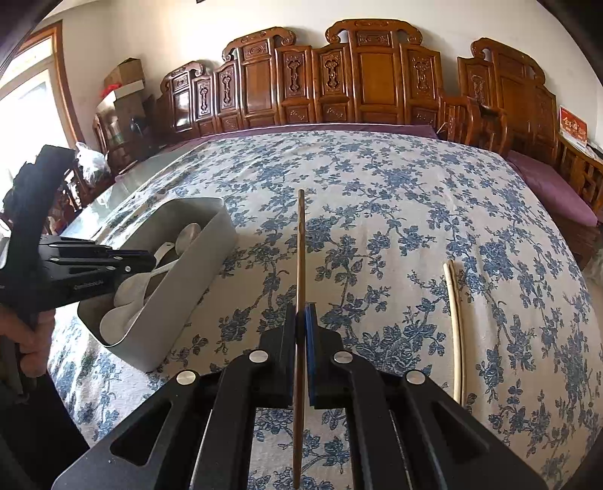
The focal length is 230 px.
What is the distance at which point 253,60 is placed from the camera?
1044 mm

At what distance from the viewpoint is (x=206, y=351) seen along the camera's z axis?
0.181m

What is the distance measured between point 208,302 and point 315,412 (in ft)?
0.485

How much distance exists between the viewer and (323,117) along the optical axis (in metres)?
1.124

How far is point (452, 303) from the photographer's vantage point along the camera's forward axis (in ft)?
0.570

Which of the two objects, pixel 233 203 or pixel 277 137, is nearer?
pixel 233 203

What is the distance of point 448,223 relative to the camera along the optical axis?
0.837 feet

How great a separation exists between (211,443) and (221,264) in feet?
0.748

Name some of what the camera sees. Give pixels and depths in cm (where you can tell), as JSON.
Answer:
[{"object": "blue flower cloth", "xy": [376, 196], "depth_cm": 31.4}, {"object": "grey metal bin", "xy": [211, 241], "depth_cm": 23.1}, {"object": "brown chopstick", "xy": [301, 241]}]

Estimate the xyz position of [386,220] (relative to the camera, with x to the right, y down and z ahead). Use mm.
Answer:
(107, -42, 274)

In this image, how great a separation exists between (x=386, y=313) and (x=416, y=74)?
126.4 cm

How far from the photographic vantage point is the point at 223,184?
40.8 centimetres

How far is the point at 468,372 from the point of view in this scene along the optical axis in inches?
5.10

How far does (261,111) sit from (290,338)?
1.471 meters

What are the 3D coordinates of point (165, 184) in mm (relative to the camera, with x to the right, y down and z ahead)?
(-349, -182, 510)

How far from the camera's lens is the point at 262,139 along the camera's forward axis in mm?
620

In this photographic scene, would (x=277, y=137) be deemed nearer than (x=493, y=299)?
No
